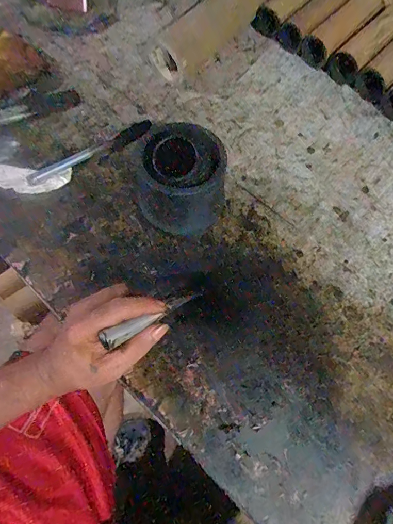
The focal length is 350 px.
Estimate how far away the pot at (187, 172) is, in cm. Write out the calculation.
Edges: (181, 122), (181, 235)
Actual size ≈ 14.4 cm
Size in pixels = 235 − 122 = 113 px
Depth = focal length × actual size / size in pixels = 350 × 14.4 / 113 = 44.6 cm
